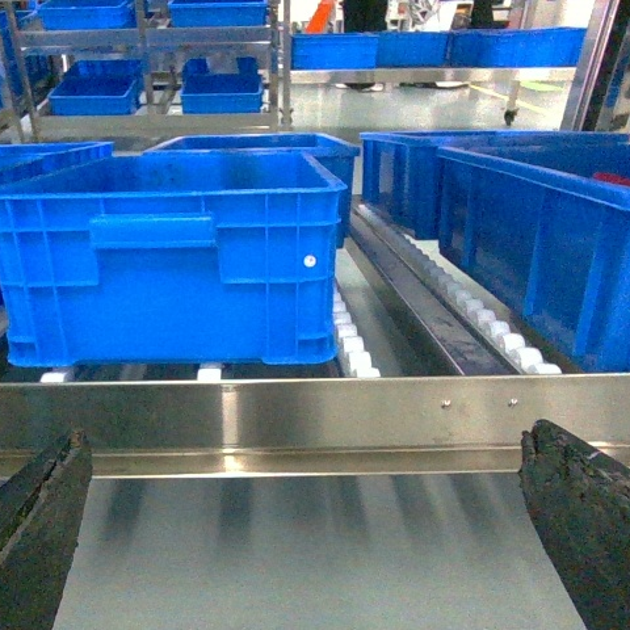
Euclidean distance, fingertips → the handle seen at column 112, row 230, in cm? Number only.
36
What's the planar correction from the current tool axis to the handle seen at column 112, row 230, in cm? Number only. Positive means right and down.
(-13, 8)
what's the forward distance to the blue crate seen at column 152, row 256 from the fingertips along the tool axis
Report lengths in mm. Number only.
339
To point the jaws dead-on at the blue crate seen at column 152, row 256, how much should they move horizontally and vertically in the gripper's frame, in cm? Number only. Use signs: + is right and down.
(-10, 10)
